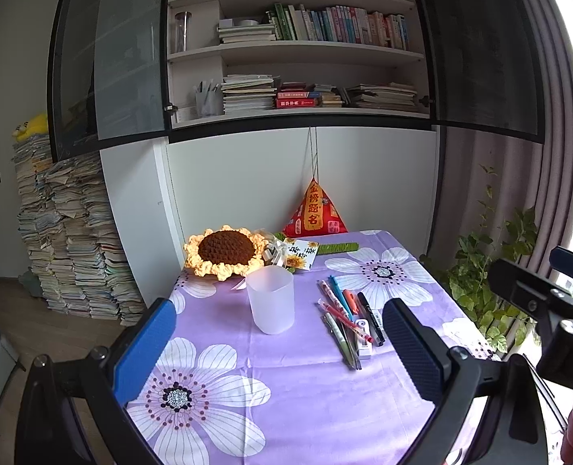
Could you estimate how much farther pixel (422,248) is from the camera than pixel (136,252)? Use a full sentence.
The difference in camera distance, pixel (422,248) minus pixel (136,252), is 0.211 m.
Where along the depth axis is pixel (354,171), counting from the camera? Use a full sentence.
Looking through the camera, pixel (354,171) is about 0.864 m away.
So how far away from us is the empty cup seen at (271,299) in this picture? Use a full sentence.
From the viewpoint of this photo, the empty cup seen at (271,299) is 0.361 m away.
Can you tell if the pens seen at (346,321) is closer to the camera than pixel (224,79)? Return a boolean.
True
Work out how far pixel (228,109) is from the camera's viewpoint. Use a full sentence.
From where the picture was taken, pixel (228,109) is about 0.784 m away.
The pens seen at (346,321) to the empty cup seen at (271,299), how far? Use a full sentence.
The straight-line distance between the pens seen at (346,321) and the empty cup seen at (271,299) is 0.133 m.
I want to know how far pixel (354,171) is from pixel (136,252). Use a full sentence.
Measured point to point, pixel (354,171) and pixel (136,252) are 0.887 m apart.
i need the depth for pixel (377,356)
Use a full sentence.
Pixel (377,356) lies at roughly 0.330 m from the camera.
